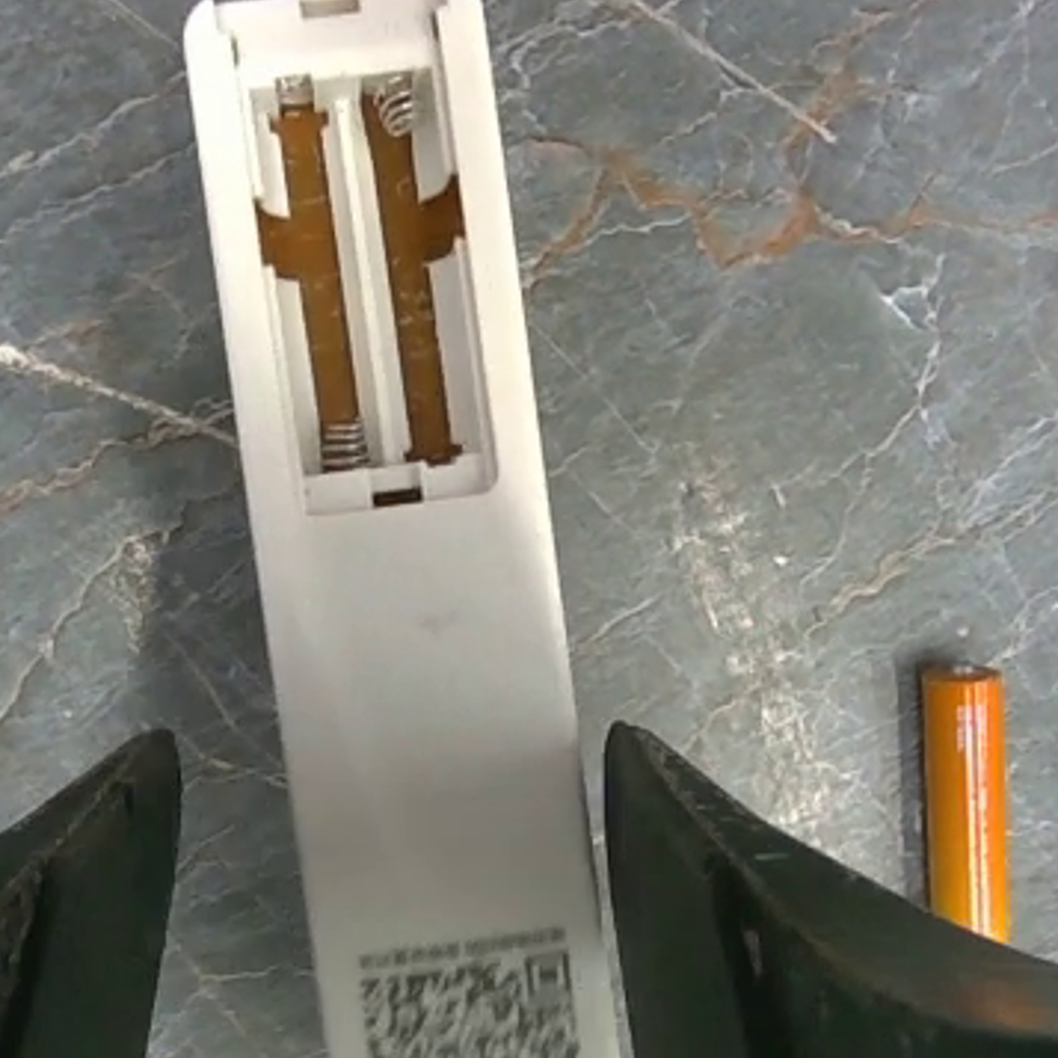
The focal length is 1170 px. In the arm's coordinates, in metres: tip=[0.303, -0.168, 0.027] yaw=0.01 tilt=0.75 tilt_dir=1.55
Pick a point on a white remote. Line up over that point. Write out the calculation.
White remote: pixel (404, 644)
Going straight down, the gripper lands at: (388, 765)
Gap right in the image ≈ 0.002 m
Gap up in the image ≈ 0.017 m
Image right, in the arm's axes = (cos(yaw), sin(yaw)) = (cos(0.01), sin(0.01)) = (1.000, 0.010)
Image up, in the arm's axes = (-sin(yaw), cos(yaw)) = (-0.010, 1.000)
Move = gap right * image right + gap up * image up = 0.002 * (1.000, 0.010) + 0.017 * (-0.010, 1.000) = (0.002, 0.017) m
Target = tip + move = (0.303, -0.168) + (0.002, 0.017) = (0.305, -0.151) m
Distance to move = sqrt(0.002^2 + 0.017^2) = 0.017 m
Lined up before moving (within 0.02 m)? 0.017 < 0.02, so yes
